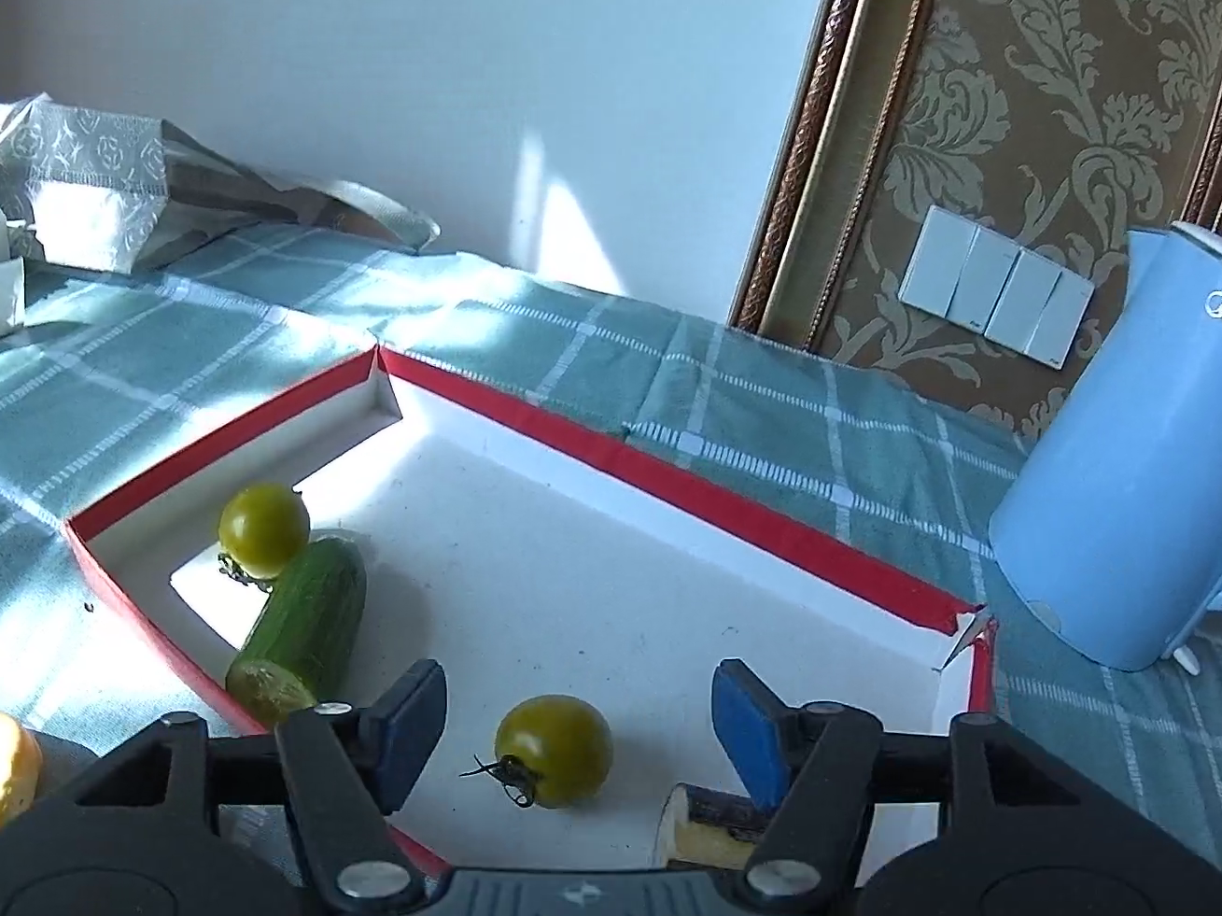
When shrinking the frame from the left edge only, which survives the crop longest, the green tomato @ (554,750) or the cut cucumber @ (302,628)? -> the green tomato
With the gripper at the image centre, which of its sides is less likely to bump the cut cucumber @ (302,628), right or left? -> right
